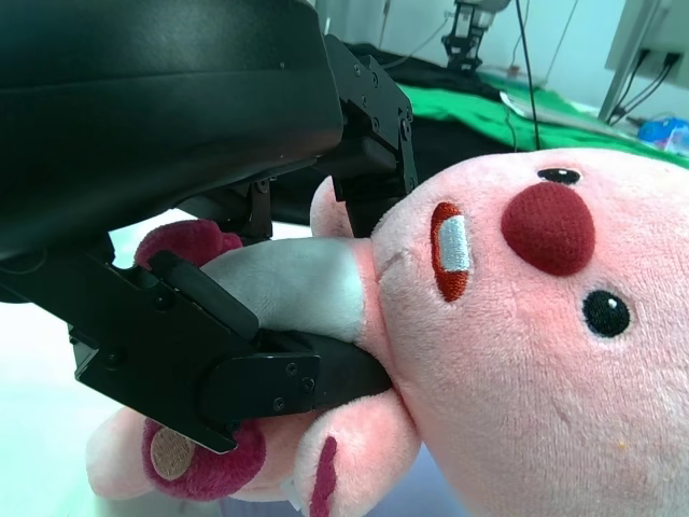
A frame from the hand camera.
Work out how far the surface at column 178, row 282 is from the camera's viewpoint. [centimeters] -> 8.6
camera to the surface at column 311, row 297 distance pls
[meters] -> 0.112
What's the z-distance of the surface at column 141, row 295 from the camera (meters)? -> 0.081
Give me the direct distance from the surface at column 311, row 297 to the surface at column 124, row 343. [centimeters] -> 4.6
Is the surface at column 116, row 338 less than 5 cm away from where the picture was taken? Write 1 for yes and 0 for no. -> 0
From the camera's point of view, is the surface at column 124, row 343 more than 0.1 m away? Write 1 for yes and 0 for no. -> 0
